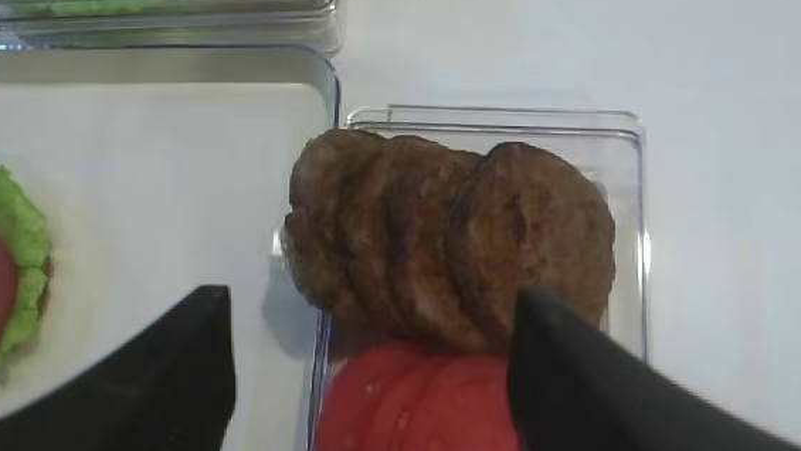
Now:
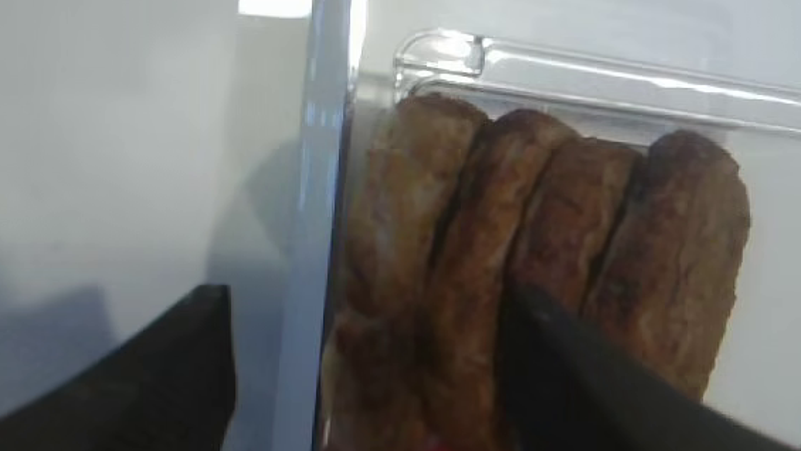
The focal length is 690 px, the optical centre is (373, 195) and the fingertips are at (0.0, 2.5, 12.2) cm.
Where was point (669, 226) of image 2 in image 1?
[492, 181]
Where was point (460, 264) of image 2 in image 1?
[356, 195]
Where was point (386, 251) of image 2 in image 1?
[305, 175]
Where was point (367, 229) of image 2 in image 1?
[297, 167]
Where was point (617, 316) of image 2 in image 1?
[458, 227]
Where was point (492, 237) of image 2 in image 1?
[374, 181]
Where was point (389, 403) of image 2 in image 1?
[312, 253]
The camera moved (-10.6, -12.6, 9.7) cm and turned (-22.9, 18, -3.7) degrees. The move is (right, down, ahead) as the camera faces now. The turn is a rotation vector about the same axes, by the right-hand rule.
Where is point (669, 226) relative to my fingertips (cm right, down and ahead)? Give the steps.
Match in image 1: (492, 181)
Lens distortion: small
Without the rotation = (492, 181) rotated by (22.9, -18, 3.7) degrees = (282, -113)
Disparity in x = 282 - 669 = -387 px
Pixels from centre = 282 - 373 = -91 px
Depth = (focal length * move right - pixels from centre * move ahead) / disparity = (690 * (-10.6) - (-91) * 9.7) / (-387) = (-7314 - (-882.7)) / (-387) = -6431.3 / (-387) = 16.6 cm
Right of the camera = (x - centre x) * depth / focal length = (669 - 373) * 16.6 / 690 = 7.1 cm
Down from the camera = (y - centre y) * depth / focal length = (226 - 195) * 16.6 / 690 = 0.7 cm
Offset = (right, down, depth) - fingertips = (7.1, 0.7, 16.6) - (0.0, 2.5, 12.2) = (7.1, -1.8, 4.4) cm
If I closed now, would that point be between the fingertips? no
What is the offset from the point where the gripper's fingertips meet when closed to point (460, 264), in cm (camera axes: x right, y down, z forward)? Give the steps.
Match in image 1: (356, 195)
Lens distortion: small
Without the rotation = (356, 195) rotated by (22.9, -18, 3.7) degrees = (125, -118)
Disparity in y = -118 - 264 = -382 px
Pixels from centre = -118 - 195 = -313 px
Depth = (focal length * move down - pixels from centre * move ahead) / disparity = (690 * (-12.6) - (-313) * 9.7) / (-382) = (-8694 - (-3036.1)) / (-382) = -5657.9 / (-382) = 14.8 cm
Right of the camera = (x - centre x) * depth / focal length = (460 - 373) * 14.8 / 690 = 1.9 cm
Down from the camera = (y - centre y) * depth / focal length = (264 - 195) * 14.8 / 690 = 1.5 cm
Offset = (right, down, depth) - fingertips = (1.9, 1.5, 14.8) - (0.0, 2.5, 12.2) = (1.9, -1.0, 2.6) cm
If I closed now, would that point be between the fingertips? no
